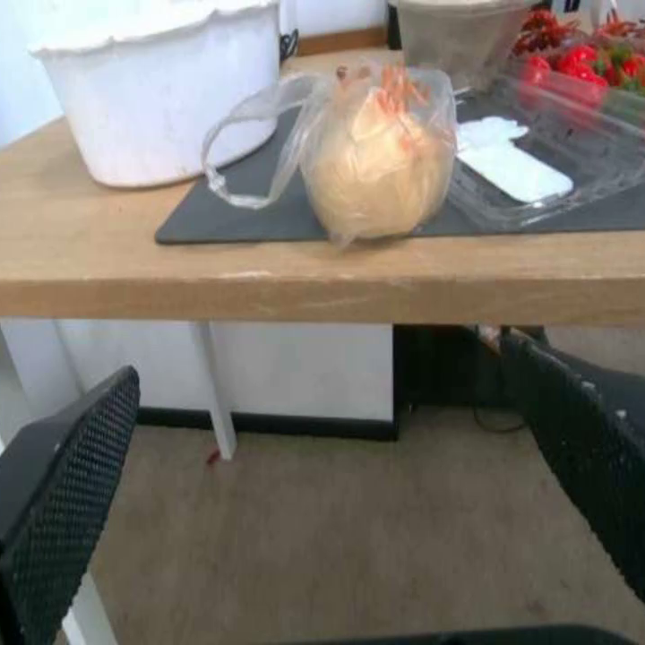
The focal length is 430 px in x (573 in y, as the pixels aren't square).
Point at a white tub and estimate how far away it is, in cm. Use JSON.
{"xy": [144, 86], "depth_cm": 32.3}
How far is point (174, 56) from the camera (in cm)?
31.4
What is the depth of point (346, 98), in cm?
23.5
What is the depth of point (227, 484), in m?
1.052
